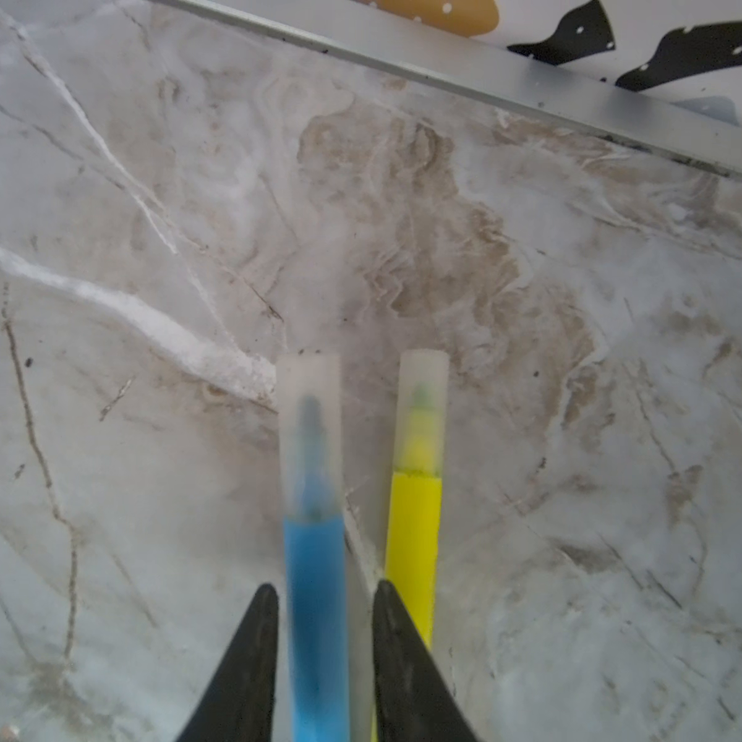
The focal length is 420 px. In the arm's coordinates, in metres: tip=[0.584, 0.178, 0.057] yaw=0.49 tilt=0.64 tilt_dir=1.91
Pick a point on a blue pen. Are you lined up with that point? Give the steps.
Blue pen: pixel (314, 577)
Where the gripper would land if lowered straight down: (314, 580)
Error right in the image ≈ 0.000 m
Error up in the image ≈ 0.000 m
Image right, in the arm's axes = (cos(yaw), sin(yaw)) = (cos(0.49), sin(0.49)) = (0.882, 0.471)
Image up, in the arm's axes = (-sin(yaw), cos(yaw)) = (-0.471, 0.882)
Move = error right × image right + error up × image up = 0.000 × (0.882, 0.471) + 0.000 × (-0.471, 0.882) = (0.000, 0.000) m
Goal = tip + move = (0.584, 0.178) + (0.000, 0.000) = (0.584, 0.178) m
Distance to move = √(0.000² + 0.000²) = 0.000 m
Lined up (within 0.02 m)? 0.000 < 0.02, so yes
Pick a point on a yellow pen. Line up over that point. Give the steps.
Yellow pen: pixel (413, 513)
Where the gripper would land if lowered straight down: (314, 580)
Error right in the image ≈ 0.029 m
Error up in the image ≈ 0.014 m
Image right, in the arm's axes = (cos(yaw), sin(yaw)) = (cos(0.49), sin(0.49)) = (0.882, 0.471)
Image up, in the arm's axes = (-sin(yaw), cos(yaw)) = (-0.471, 0.882)
Move = error right × image right + error up × image up = 0.029 × (0.882, 0.471) + 0.014 × (-0.471, 0.882) = (0.019, 0.026) m
Goal = tip + move = (0.584, 0.178) + (0.019, 0.026) = (0.603, 0.204) m
Distance to move = √(0.019² + 0.026²) = 0.032 m
Already lined up (within 0.02 m)? 0.032 ≥ 0.02, so no
